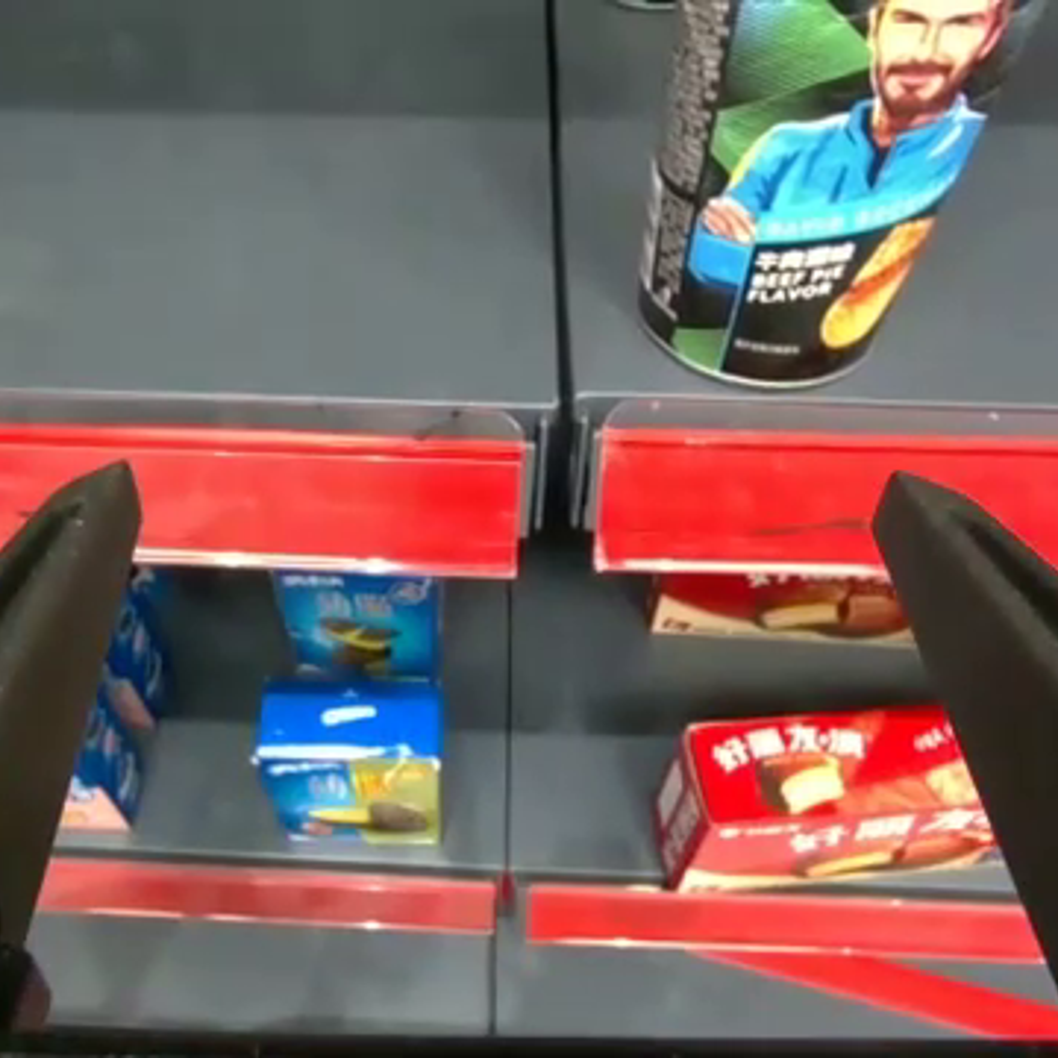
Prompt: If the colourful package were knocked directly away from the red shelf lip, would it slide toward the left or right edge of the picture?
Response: left

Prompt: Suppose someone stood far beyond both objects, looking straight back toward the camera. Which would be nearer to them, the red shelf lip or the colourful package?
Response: the colourful package

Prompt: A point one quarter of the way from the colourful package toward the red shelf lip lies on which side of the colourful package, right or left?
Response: right

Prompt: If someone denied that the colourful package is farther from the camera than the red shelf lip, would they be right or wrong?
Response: wrong

